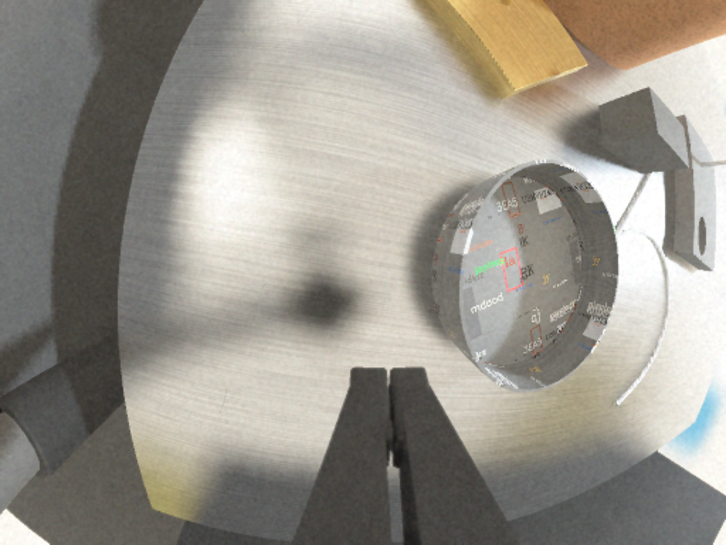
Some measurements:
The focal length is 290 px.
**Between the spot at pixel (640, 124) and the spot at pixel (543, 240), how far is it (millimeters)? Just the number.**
128

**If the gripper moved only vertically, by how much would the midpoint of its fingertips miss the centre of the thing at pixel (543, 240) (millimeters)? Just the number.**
101

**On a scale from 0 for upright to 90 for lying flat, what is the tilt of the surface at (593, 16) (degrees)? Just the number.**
1

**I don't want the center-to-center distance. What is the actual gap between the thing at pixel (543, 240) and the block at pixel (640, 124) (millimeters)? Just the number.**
80

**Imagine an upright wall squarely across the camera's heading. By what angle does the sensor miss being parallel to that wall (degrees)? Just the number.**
79

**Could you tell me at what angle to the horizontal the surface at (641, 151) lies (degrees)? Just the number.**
90

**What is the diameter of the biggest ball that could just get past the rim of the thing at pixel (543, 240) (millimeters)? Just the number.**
118

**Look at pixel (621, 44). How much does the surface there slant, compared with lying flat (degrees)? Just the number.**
89

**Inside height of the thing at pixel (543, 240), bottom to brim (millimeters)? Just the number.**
32

